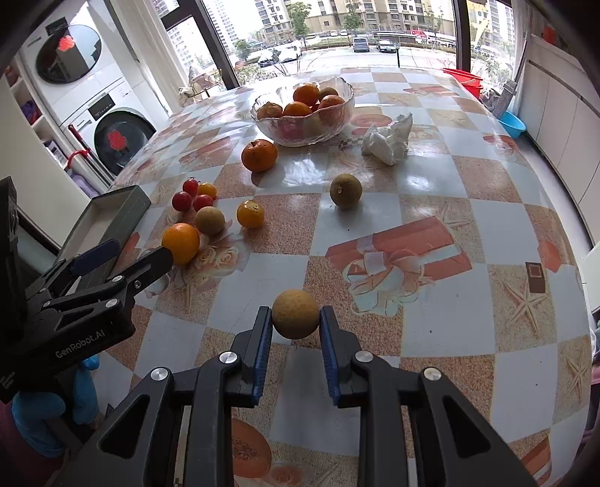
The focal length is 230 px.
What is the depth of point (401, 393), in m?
0.06
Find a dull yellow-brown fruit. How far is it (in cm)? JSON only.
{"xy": [294, 311], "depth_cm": 10.8}
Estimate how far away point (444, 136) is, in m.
0.20
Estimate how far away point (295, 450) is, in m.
0.10
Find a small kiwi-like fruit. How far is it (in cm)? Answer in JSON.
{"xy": [344, 190], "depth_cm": 16.1}
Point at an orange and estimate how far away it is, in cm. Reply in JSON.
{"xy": [182, 239], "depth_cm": 17.4}
